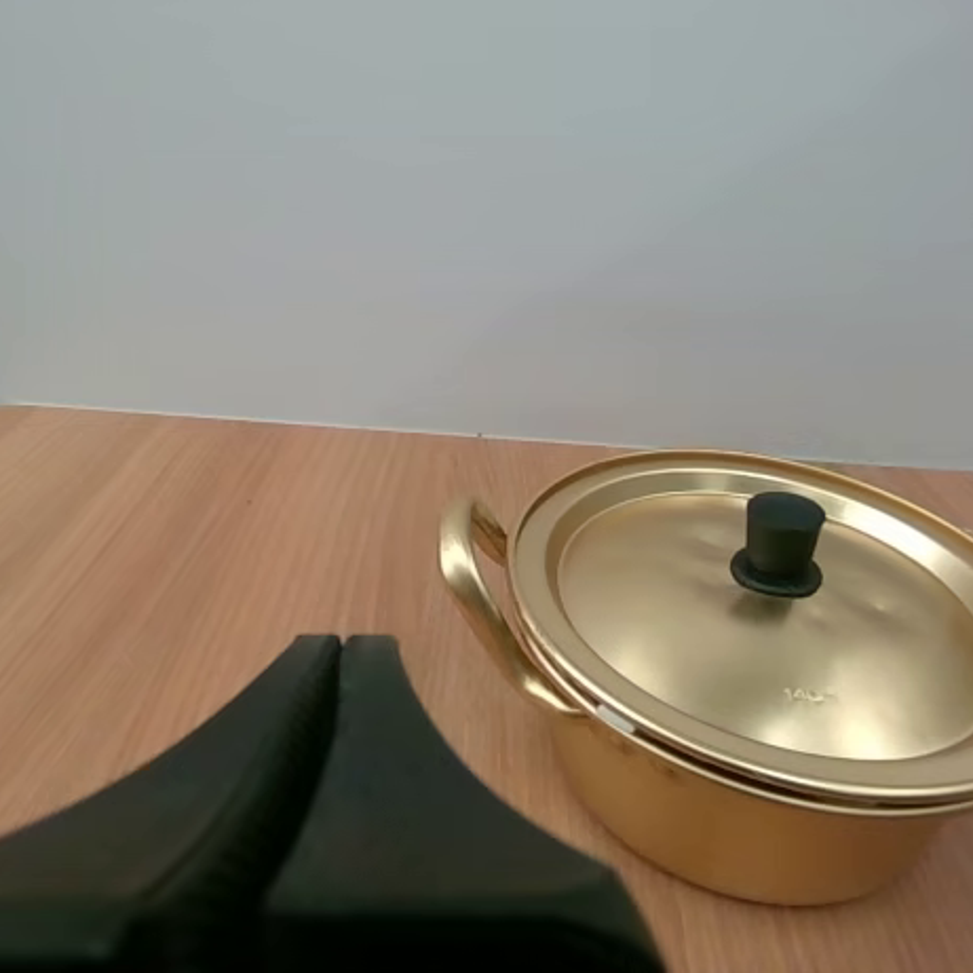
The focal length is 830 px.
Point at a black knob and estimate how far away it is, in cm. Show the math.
Pixel: (773, 566)
Edge pixels: (775, 594), (779, 492)
Apparent span = √((779 − 775)² + (594 − 492)²) = 102 px
True span ≈ 3.2 cm
Distance = focal length × true span / apparent span = 830 × 3.2 / 102 = 26.0 cm
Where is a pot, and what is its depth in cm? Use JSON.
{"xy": [784, 668], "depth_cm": 22.9}
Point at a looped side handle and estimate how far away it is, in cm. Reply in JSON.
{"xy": [469, 528], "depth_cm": 26.0}
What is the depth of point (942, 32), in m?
0.378
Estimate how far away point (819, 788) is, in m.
0.196
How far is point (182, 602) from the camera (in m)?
0.357
